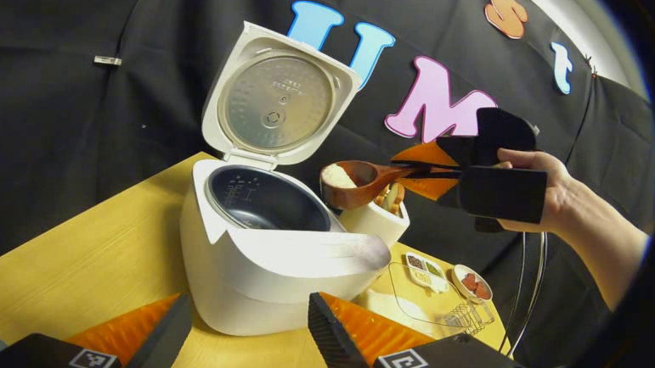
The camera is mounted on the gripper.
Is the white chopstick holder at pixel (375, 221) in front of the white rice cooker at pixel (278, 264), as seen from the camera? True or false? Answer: False.
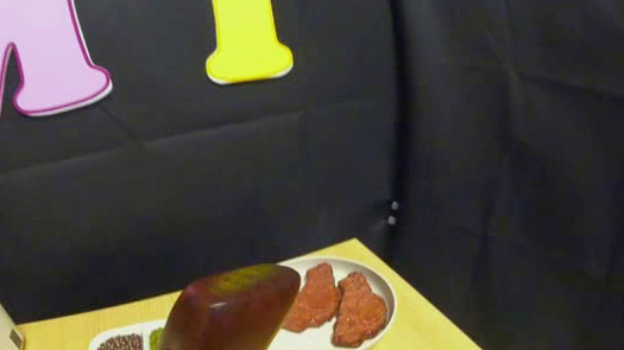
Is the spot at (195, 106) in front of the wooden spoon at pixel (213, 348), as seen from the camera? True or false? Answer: False.
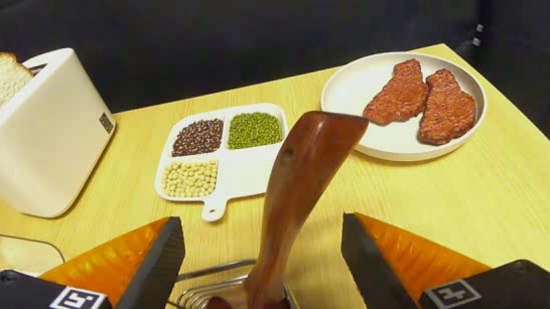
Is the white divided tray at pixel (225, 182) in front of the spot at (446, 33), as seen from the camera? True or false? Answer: True.
